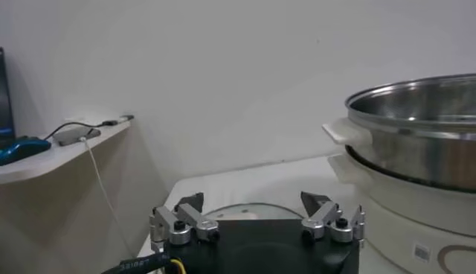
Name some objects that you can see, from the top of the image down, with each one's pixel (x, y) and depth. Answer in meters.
1. black monitor: [7, 127], 0.670 m
2. stainless steel steamer pot: [423, 131], 0.252 m
3. blue computer mouse: [21, 149], 0.457 m
4. white electric cooker: [282, 185], 0.621 m
5. white electric cooker: [422, 229], 0.290 m

